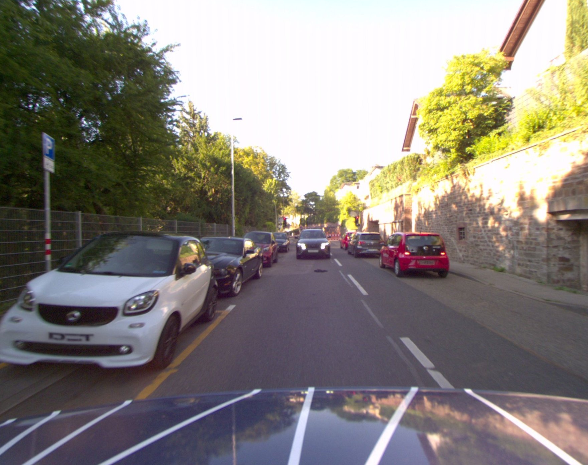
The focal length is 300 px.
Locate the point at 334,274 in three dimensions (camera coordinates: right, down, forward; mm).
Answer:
(1530, 1567, 11265)

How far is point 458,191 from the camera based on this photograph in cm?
1240

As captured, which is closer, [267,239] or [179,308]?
[179,308]

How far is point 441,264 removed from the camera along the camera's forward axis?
8.96 metres

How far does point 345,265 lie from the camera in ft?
46.5

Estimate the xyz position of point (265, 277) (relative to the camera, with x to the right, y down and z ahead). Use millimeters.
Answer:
(-1017, 1670, 11383)

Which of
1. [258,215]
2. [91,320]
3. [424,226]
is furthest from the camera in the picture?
[258,215]

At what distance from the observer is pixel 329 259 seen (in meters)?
17.0

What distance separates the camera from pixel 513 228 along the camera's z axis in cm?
906

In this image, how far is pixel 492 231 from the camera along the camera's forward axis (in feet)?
33.7

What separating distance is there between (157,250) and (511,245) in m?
9.96

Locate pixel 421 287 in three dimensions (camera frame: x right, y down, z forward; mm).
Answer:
(3734, 1612, 8670)

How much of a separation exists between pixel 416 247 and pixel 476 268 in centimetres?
390

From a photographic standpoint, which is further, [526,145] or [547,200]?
[526,145]

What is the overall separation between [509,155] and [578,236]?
3.41 m

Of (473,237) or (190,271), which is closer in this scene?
(190,271)

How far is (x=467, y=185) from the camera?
11.7 meters

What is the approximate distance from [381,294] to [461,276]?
13.5 feet

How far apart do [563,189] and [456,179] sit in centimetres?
543

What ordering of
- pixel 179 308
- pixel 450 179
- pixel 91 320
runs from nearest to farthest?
pixel 91 320 < pixel 179 308 < pixel 450 179

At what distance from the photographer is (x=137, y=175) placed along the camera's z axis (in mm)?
10678

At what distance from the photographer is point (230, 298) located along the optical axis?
726 centimetres

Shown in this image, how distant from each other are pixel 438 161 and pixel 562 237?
8.89 metres
